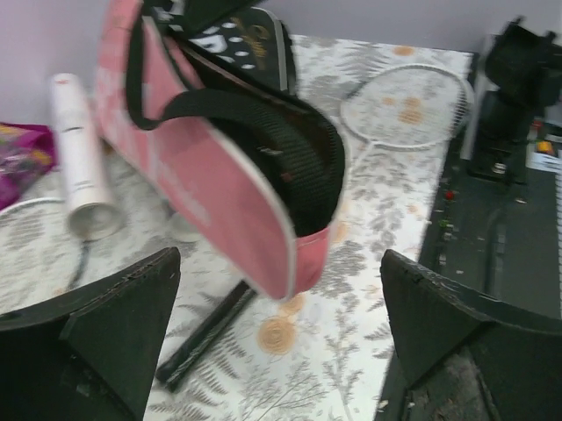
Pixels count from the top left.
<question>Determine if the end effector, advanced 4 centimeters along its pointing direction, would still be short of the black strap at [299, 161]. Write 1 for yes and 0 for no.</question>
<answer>0</answer>
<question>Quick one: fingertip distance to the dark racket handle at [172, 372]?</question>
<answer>About 24.5 centimeters straight-line.</answer>
